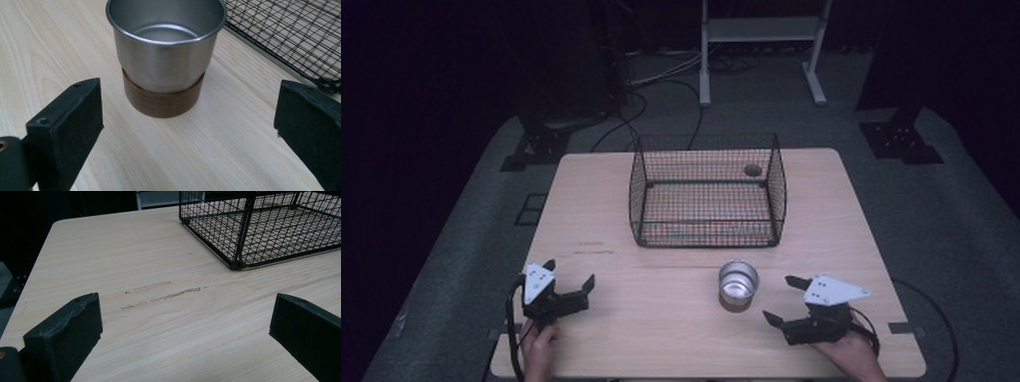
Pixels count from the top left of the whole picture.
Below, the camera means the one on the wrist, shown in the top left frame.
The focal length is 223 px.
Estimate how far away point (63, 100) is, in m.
0.075
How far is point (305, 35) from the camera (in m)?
0.266
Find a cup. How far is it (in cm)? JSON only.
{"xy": [165, 58], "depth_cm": 12.8}
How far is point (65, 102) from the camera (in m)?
0.074
